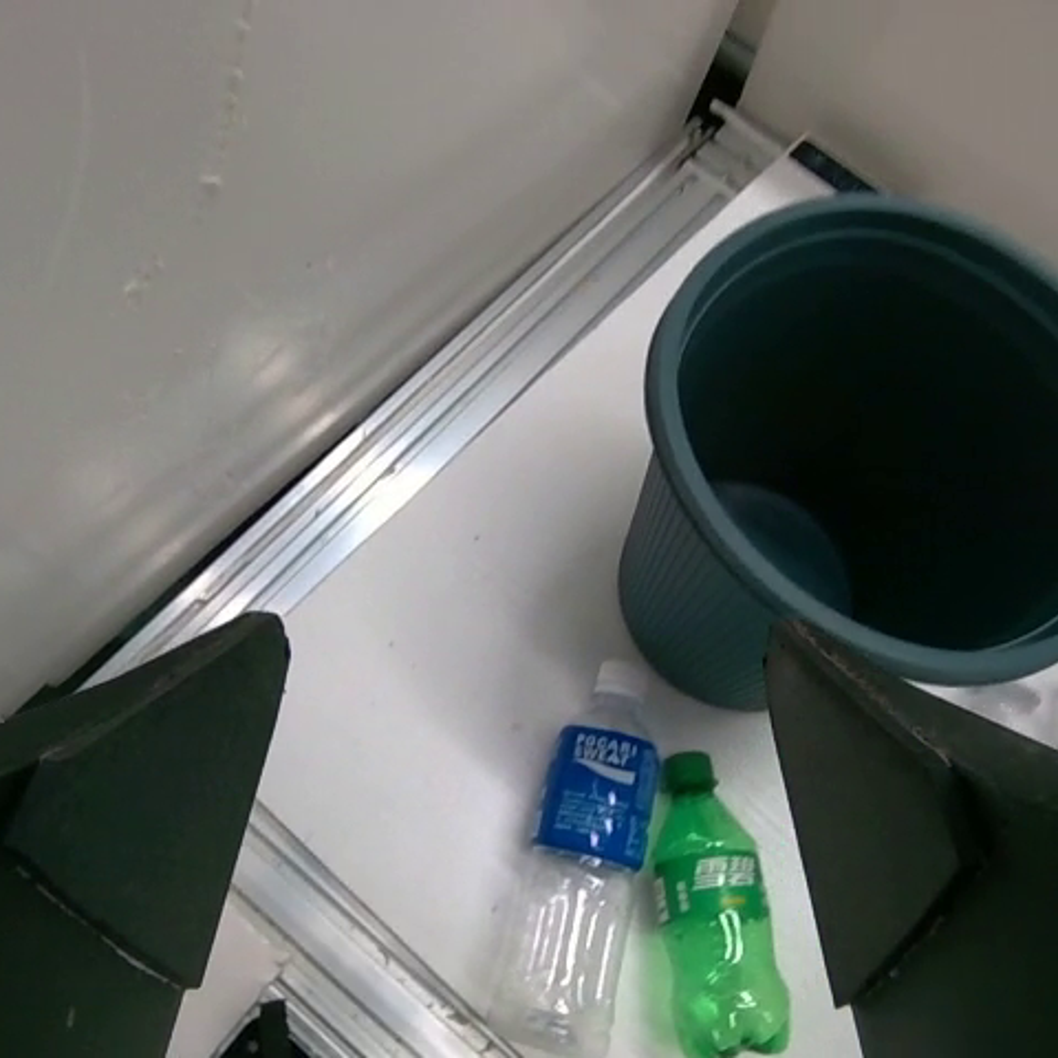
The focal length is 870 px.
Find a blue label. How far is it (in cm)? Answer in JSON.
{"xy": [600, 787], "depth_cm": 47.4}
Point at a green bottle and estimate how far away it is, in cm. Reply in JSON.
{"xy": [713, 913], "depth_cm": 46.1}
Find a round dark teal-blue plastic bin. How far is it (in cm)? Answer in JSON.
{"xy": [869, 364], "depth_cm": 48.1}
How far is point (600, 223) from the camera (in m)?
0.71
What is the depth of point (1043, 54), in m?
0.59
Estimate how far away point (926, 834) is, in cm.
8.5
